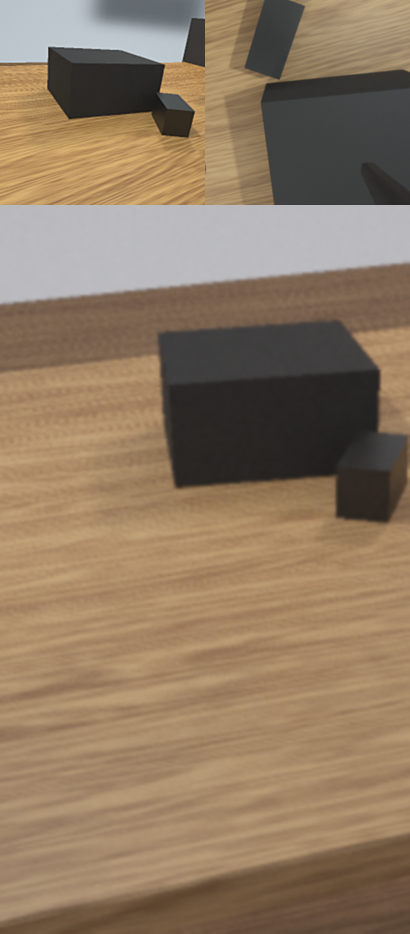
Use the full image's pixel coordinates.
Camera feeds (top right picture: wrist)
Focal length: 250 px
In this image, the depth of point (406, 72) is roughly 33.7 cm.
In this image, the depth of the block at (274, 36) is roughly 28.8 cm.
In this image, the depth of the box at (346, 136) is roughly 27.4 cm.
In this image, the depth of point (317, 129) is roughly 26.9 cm.
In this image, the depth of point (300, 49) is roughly 34.1 cm.
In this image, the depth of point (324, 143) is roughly 27.4 cm.
